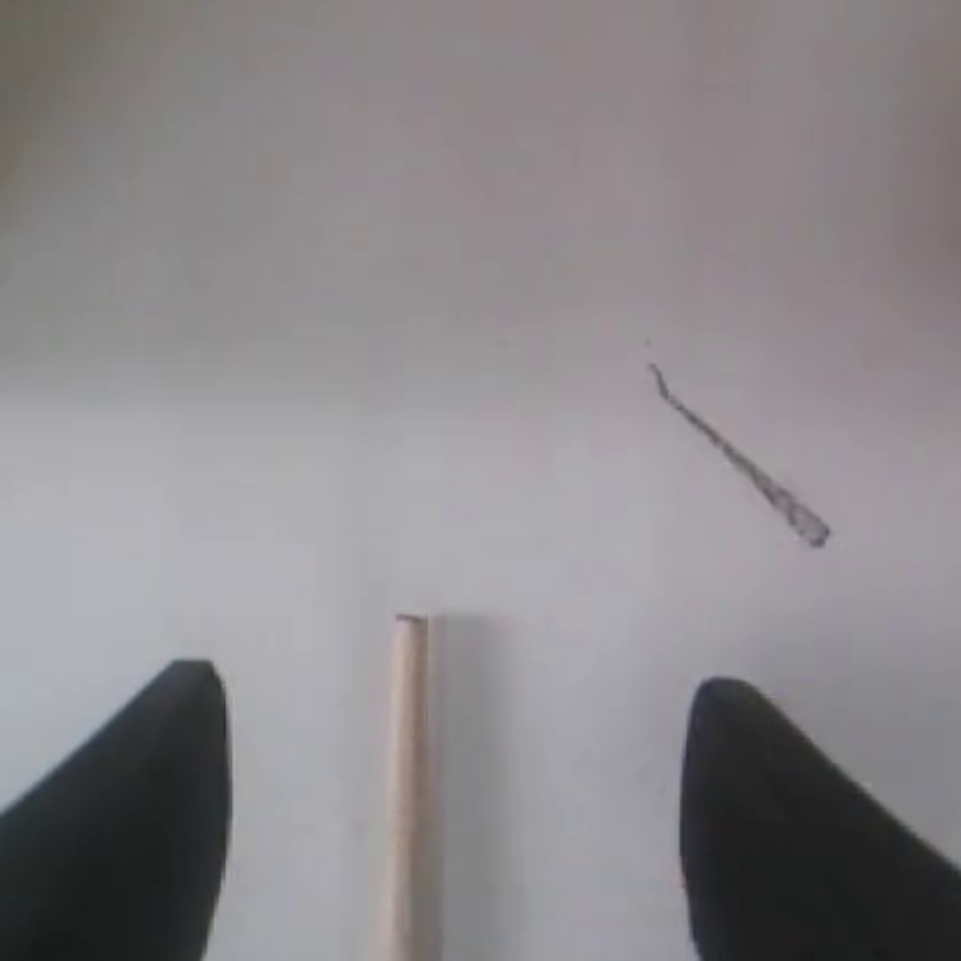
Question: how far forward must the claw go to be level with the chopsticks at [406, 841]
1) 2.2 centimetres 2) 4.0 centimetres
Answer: 2

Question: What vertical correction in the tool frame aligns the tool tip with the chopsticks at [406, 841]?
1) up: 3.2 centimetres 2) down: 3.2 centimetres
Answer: 2

